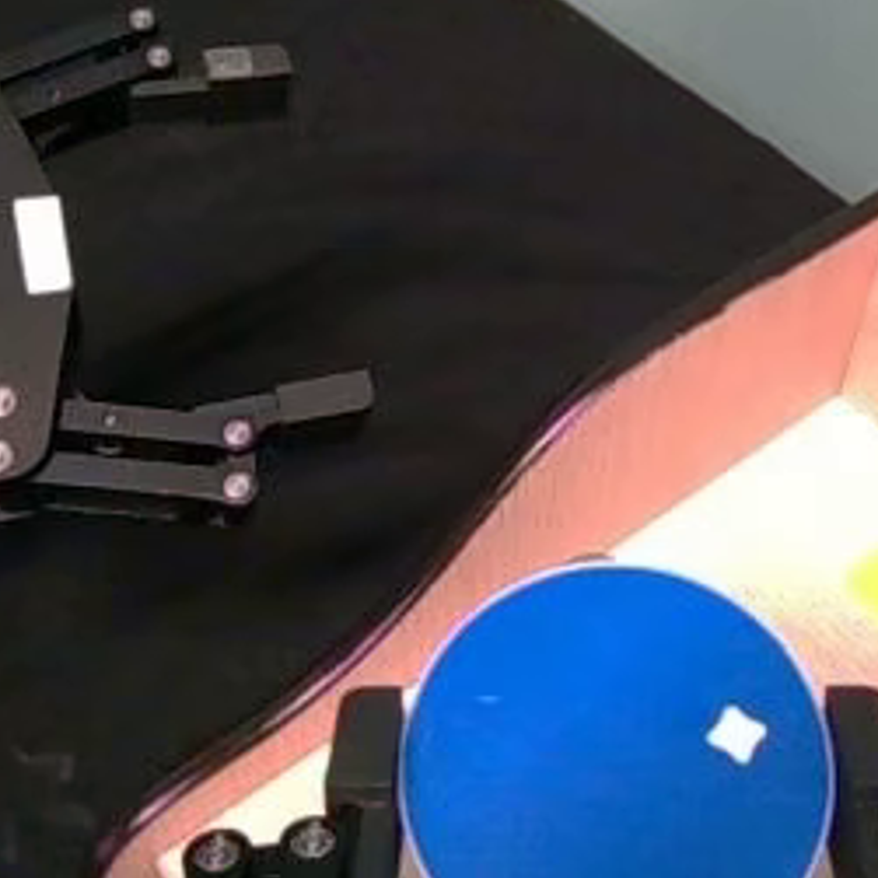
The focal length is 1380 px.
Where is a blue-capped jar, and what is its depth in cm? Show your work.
Position in the image: (617, 781)
Opposite edges: (404, 776), (830, 776)
Span in the image = 830 − 404 = 426 px
True span ≈ 4.6 cm
Distance from the camera = focal length × true span ÷ span in the image = 1380 × 4.6 ÷ 426 = 14.9 cm
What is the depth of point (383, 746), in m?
0.149
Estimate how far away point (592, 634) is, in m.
0.156
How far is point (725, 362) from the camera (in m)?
0.263
